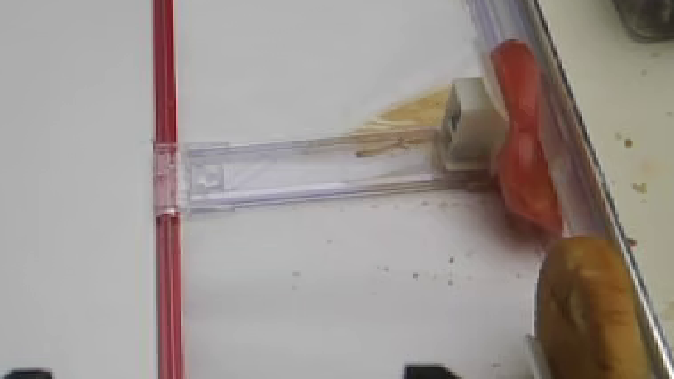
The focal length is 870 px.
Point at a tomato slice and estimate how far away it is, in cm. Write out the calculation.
Pixel: (523, 166)
Edges: (507, 42), (533, 223)
Span in the image = √((533 - 507)² + (223 - 42)²) = 183 px
Physical span ≈ 8.0 cm
Depth = focal length × physical span / span in the image = 870 × 8.0 / 183 = 38.0 cm
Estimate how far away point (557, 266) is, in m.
0.288
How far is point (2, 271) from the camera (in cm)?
38.9
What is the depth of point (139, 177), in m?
0.412
